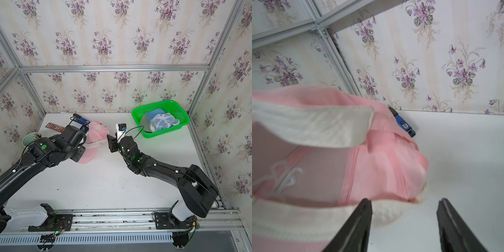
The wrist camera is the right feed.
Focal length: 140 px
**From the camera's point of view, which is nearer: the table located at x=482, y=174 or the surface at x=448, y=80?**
the table located at x=482, y=174

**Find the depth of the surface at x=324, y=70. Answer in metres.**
0.682 m

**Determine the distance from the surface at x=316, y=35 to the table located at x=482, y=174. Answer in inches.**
29.3 in

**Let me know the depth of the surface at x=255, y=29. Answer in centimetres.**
52.0 cm

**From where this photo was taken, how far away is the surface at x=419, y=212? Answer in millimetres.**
291 mm

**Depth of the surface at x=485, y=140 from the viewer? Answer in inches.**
13.3 in

